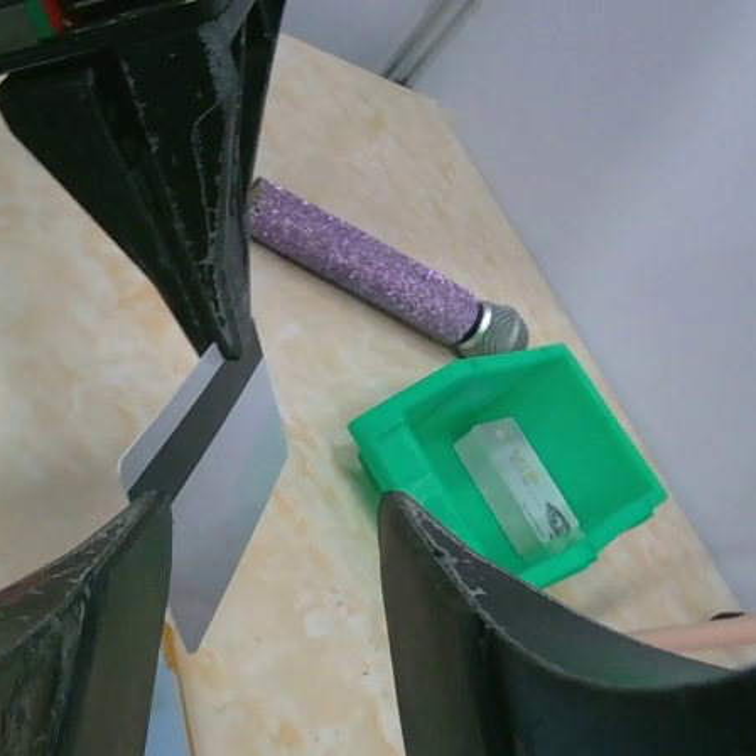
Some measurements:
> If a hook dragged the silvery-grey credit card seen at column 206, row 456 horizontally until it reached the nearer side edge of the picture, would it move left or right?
left
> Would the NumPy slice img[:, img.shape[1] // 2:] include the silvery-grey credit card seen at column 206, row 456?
no
